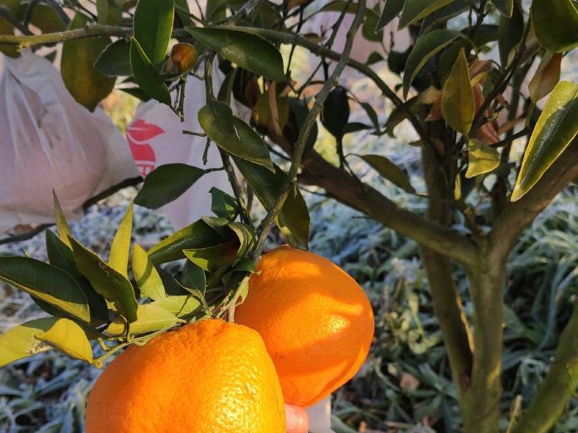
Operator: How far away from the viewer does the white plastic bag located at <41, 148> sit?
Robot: 81.3 cm
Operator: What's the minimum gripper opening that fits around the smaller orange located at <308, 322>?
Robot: 8.1 cm
